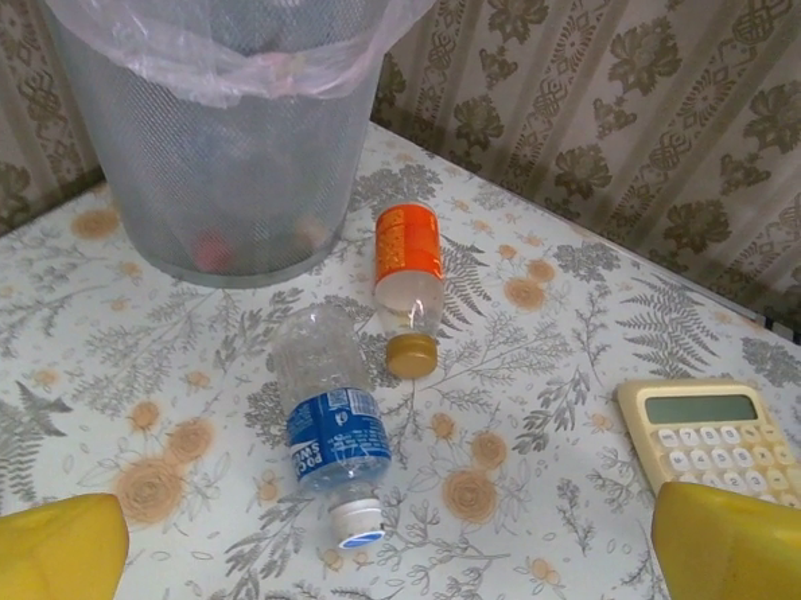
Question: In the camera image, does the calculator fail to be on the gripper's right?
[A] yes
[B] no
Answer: B

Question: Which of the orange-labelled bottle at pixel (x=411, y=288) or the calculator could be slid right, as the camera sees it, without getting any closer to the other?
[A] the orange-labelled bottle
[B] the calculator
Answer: B

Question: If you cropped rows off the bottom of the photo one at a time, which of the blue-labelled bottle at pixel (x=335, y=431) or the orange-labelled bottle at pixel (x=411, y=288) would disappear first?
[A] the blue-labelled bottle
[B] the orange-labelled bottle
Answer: A

